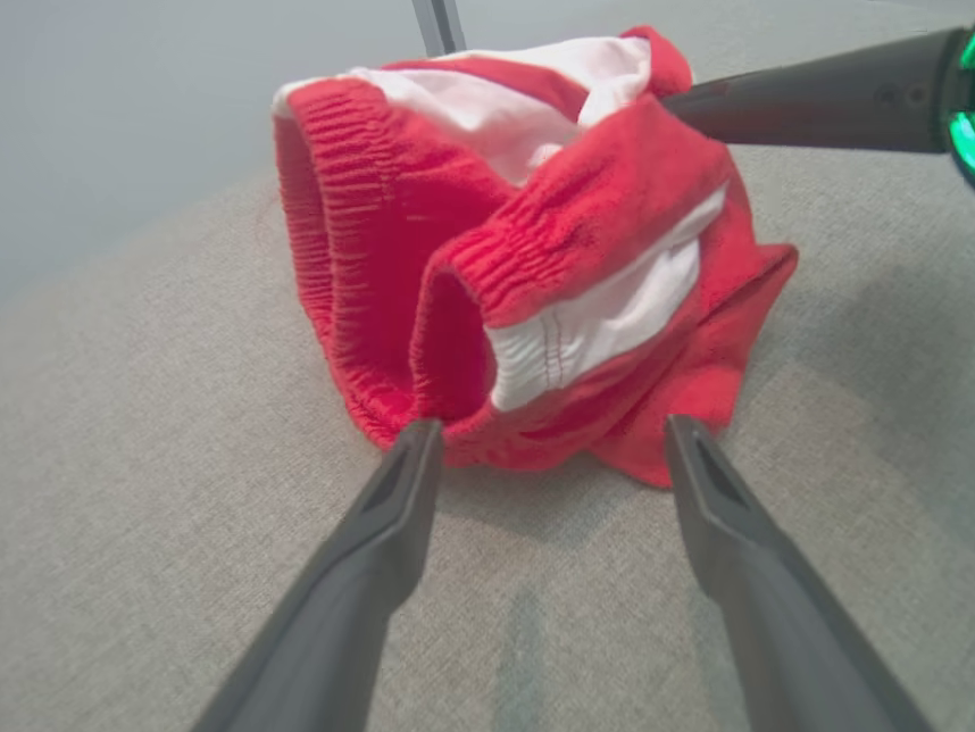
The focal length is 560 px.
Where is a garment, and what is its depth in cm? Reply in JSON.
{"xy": [530, 256], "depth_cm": 11.1}
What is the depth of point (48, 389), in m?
0.221
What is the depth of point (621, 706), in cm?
13.3
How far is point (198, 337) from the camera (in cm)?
22.9
